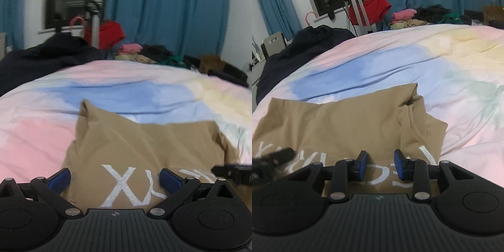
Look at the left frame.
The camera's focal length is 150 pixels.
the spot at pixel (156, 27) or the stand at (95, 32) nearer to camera stand at (95, 32)
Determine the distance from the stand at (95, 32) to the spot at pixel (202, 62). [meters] 1.301
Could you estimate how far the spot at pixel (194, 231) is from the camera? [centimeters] 4.3
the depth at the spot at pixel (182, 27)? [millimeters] 1310
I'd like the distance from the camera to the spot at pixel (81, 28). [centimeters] 127.8
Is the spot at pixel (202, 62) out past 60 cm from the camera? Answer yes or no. yes
